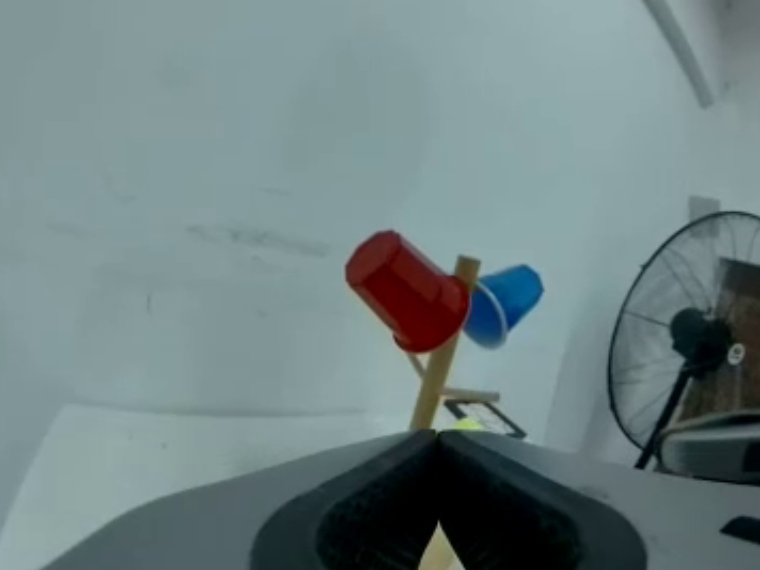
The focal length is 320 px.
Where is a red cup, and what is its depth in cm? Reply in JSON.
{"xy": [417, 299], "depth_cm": 21.6}
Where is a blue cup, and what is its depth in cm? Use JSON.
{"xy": [502, 295], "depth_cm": 28.8}
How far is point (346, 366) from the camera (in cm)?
54.0
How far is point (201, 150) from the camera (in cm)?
35.7
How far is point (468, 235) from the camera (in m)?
0.615
